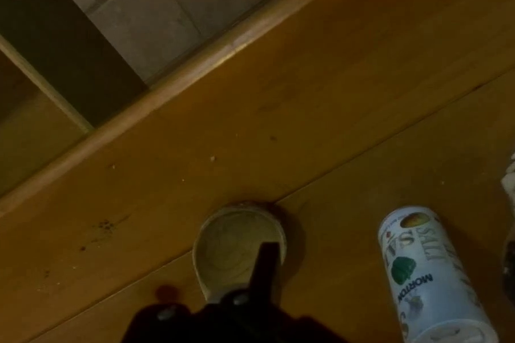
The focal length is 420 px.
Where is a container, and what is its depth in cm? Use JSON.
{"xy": [442, 317], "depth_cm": 18.7}
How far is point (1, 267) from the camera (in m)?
0.277
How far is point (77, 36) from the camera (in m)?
0.408
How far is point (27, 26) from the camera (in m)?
0.350
